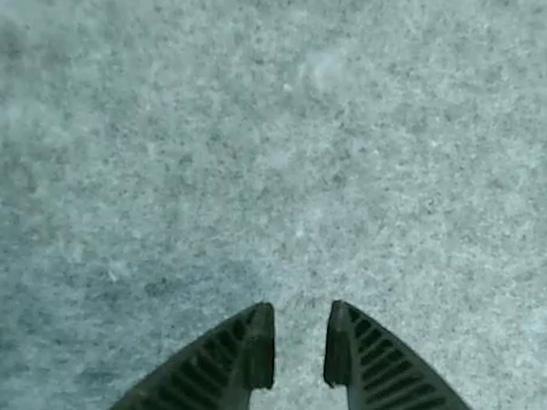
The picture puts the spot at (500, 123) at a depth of 7.3 inches.
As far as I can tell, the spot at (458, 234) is 6.9 inches from the camera.
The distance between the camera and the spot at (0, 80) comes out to 5.8 inches.
